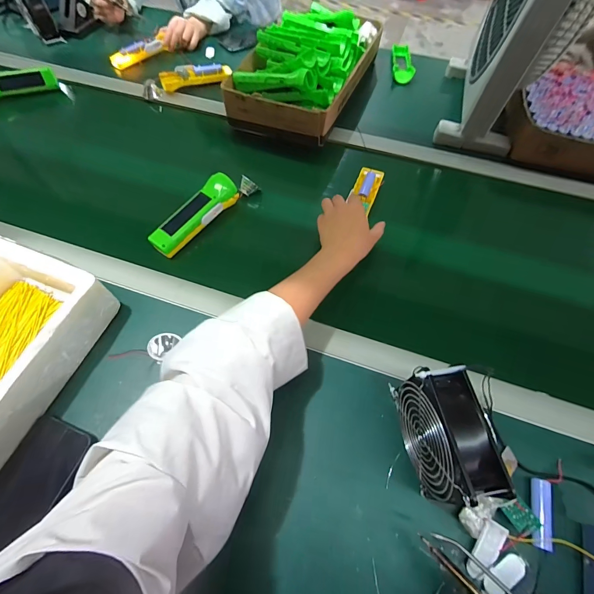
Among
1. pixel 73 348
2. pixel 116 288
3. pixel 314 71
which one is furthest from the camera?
pixel 314 71

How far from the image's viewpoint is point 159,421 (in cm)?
23.8

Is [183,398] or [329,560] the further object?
[329,560]

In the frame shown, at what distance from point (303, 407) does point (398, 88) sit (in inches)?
30.80

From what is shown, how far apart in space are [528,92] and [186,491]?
0.858 meters

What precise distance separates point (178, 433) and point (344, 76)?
2.315ft

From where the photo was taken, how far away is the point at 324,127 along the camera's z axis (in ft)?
2.004

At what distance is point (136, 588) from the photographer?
0.173m

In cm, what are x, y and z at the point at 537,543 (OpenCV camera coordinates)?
(25.0, 25.5, 33.4)

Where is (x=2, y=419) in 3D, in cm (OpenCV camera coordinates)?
(-32.0, 13.3, 34.9)

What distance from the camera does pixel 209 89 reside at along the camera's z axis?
2.469ft

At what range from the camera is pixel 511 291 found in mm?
841

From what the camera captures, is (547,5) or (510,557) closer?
(510,557)

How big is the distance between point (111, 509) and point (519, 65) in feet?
2.422

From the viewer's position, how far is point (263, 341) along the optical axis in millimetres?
315

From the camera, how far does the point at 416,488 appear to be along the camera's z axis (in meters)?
0.367

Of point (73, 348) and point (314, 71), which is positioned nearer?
point (73, 348)

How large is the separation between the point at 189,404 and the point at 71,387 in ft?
0.869

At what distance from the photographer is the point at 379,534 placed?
349mm

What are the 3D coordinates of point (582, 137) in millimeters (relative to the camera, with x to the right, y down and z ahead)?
(498, -278, 562)

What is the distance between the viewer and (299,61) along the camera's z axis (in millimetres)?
593

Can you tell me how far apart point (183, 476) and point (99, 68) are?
1.139 metres

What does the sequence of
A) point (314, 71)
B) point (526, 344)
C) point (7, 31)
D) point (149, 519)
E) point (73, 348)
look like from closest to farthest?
1. point (149, 519)
2. point (73, 348)
3. point (314, 71)
4. point (526, 344)
5. point (7, 31)
